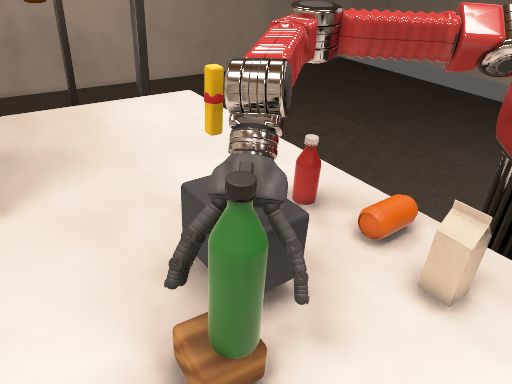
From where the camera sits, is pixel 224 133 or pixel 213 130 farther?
pixel 224 133

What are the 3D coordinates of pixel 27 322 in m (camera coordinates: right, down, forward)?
(-0.320, 0.183, 0.573)

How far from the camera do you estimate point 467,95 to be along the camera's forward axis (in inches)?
191.68

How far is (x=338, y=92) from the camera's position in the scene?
465.9 cm

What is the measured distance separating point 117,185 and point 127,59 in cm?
390.4

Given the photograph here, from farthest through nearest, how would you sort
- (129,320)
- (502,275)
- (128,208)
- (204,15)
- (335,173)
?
(204,15)
(335,173)
(128,208)
(502,275)
(129,320)

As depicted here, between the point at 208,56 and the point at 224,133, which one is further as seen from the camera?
the point at 208,56

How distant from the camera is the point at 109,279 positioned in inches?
25.86

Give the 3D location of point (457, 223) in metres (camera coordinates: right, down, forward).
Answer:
(0.303, 0.047, 0.614)

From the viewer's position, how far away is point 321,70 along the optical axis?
553.9 centimetres

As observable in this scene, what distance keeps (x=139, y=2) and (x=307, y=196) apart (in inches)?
50.97

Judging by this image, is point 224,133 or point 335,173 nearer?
point 335,173

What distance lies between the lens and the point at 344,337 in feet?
1.913

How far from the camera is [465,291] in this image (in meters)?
0.663

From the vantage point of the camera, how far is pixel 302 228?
0.586 m

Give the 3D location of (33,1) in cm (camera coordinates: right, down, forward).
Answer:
(-98.7, -84.5, 181.4)

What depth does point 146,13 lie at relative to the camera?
169.61 inches

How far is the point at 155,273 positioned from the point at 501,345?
0.532 metres

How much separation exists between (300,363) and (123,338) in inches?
9.54

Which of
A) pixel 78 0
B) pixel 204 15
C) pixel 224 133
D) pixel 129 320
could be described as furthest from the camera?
pixel 204 15

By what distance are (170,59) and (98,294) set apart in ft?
14.629

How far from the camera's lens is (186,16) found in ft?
15.047

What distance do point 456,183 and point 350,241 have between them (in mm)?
2406
